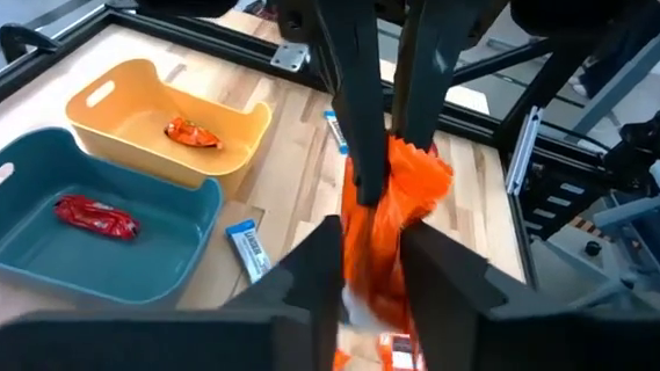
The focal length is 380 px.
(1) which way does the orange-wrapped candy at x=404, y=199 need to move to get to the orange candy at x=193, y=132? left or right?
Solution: Left.
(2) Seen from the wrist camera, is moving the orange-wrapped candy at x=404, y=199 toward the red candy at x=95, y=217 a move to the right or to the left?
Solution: Left.
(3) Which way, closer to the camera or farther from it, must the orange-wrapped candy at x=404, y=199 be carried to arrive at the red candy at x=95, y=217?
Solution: Farther.
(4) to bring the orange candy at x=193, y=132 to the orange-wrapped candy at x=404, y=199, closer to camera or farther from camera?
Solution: Closer.
